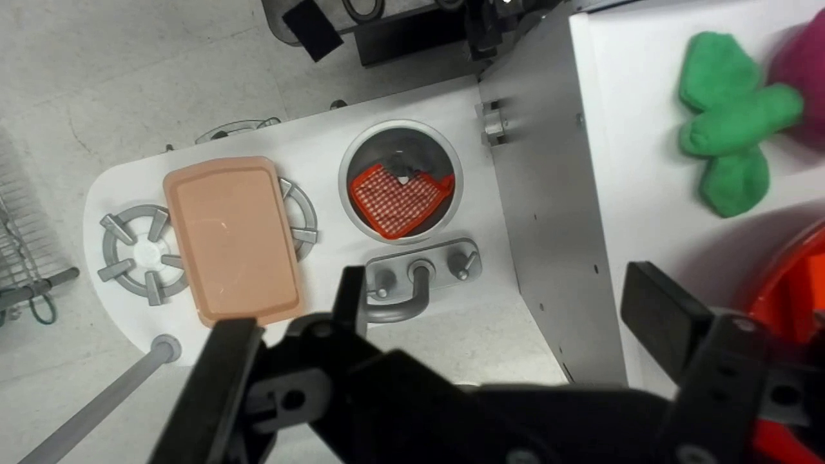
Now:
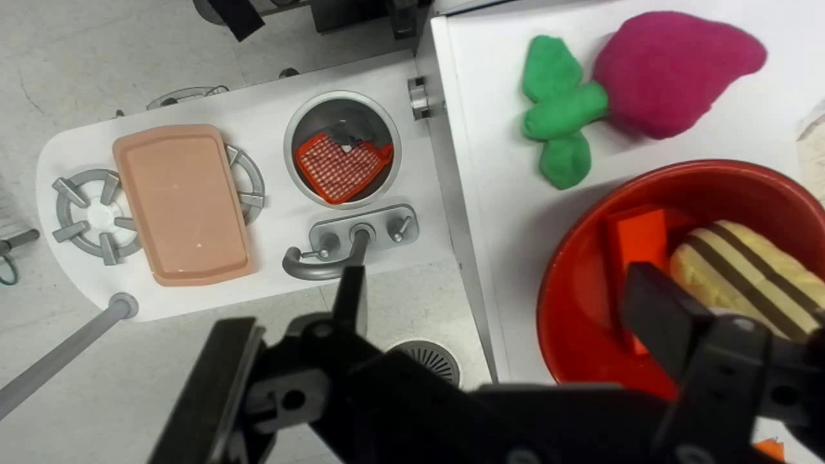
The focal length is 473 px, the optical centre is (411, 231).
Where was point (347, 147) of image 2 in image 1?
[403, 178]
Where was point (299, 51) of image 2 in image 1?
[343, 85]
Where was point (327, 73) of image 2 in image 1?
[385, 101]
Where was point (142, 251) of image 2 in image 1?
[188, 290]
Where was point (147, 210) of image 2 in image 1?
[195, 247]
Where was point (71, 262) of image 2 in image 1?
[115, 302]
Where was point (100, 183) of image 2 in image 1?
[149, 219]
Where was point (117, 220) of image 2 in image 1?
[164, 258]
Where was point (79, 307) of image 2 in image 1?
[115, 347]
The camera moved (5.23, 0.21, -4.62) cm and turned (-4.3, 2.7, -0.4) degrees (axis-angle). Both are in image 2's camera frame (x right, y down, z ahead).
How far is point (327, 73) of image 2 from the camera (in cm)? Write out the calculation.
In image 1: (385, 101)
Lens distortion: small
Corrected for the turn = (385, 101) rotated by (4.3, -2.7, 0.4) degrees = (363, 61)
Parallax in x = 363 - 327 = 36 px
Pixels from centre = 363 - 411 = -48 px
Depth = (focal length × move right - pixels from centre × move ahead) / parallax = (473 × 5.23 - (-48) × (-4.62)) / 36 = (2473.79 - 221.76) / 36 = 2252.03 / 36 = 62.6 cm
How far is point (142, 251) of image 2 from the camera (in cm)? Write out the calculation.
In image 1: (188, 290)
Lens distortion: small
Corrected for the turn = (188, 290) rotated by (4.3, -2.7, 0.4) degrees = (161, 254)
Parallax in x = 161 - 142 = 19 px
Pixels from centre = 161 - 411 = -250 px
Depth = (focal length × move right - pixels from centre × move ahead) / parallax = (473 × 5.23 - (-250) × (-4.62)) / 19 = (2473.79 - 1155) / 19 = 1318.79 / 19 = 69.4 cm
